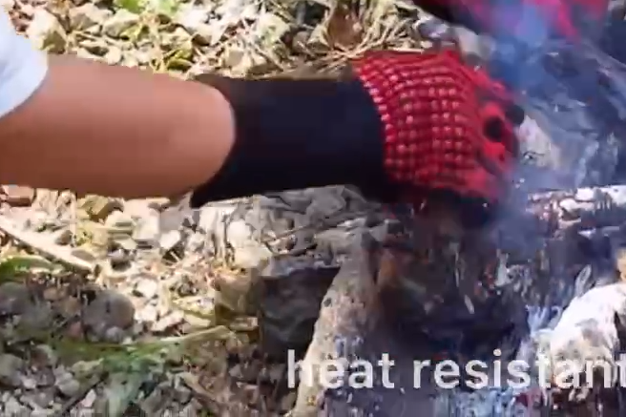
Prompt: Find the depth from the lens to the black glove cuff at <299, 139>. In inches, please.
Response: Maybe 66.5 inches.

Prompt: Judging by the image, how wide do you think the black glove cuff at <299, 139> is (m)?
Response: I'd put it at 0.112 meters.

